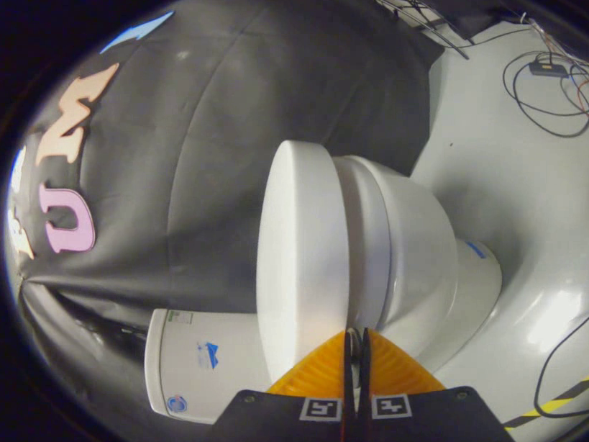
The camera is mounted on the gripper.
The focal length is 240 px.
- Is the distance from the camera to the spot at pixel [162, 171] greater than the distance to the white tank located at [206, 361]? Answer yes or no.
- yes
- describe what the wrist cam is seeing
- A gripper with orange fingers is in front of a white toilet, with a black sheet carrying colored letters on the left and a light grey floor with cables on the right.
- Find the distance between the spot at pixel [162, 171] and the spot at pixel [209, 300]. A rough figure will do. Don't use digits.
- fifty-six centimetres
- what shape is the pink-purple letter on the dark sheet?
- U-shaped
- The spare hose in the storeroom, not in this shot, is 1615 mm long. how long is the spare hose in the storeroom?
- 1615 mm
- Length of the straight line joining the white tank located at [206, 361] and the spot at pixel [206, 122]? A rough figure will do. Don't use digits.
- sixty-three centimetres
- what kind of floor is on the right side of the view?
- smooth, light grey floor
